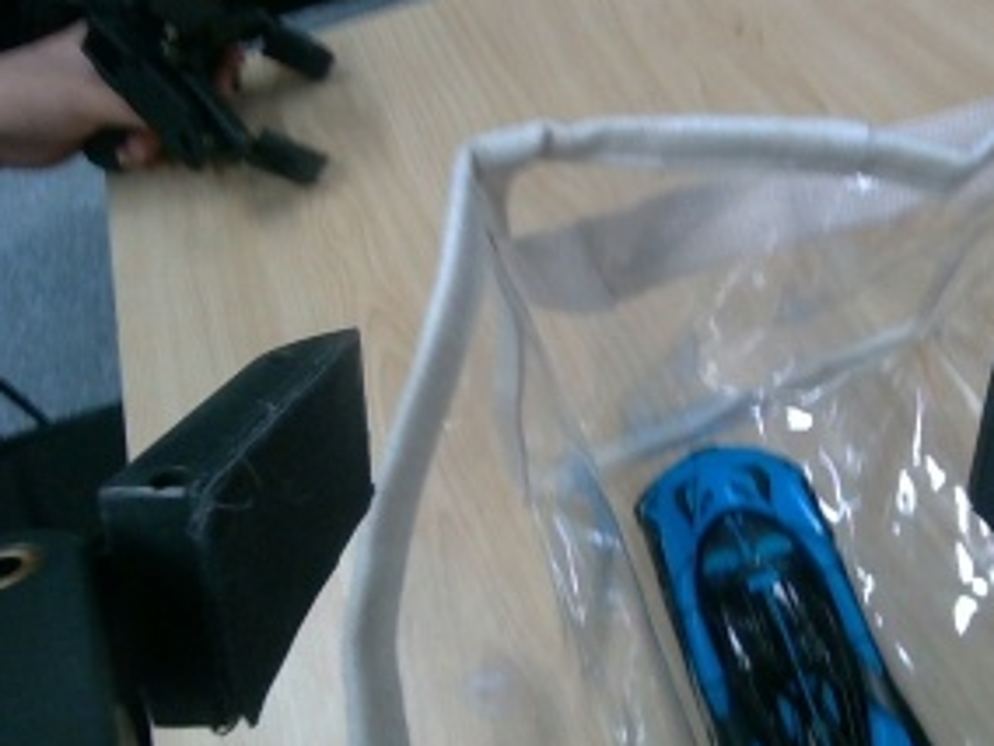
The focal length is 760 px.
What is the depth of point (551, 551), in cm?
30.9
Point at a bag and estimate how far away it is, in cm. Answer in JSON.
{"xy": [726, 278], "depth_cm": 37.8}
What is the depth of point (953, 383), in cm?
33.7
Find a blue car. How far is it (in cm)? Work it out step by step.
Position in the image: (799, 695)
Opposite edges: (686, 662), (848, 588)
Size in the image = sqrt((848 - 686)^2 + (662 - 588)^2) = 178 px
Actual size ≈ 6.3 cm
Depth = focal length * actual size / size in the image = 760 * 6.3 / 178 = 26.9 cm
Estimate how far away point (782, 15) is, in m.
0.490
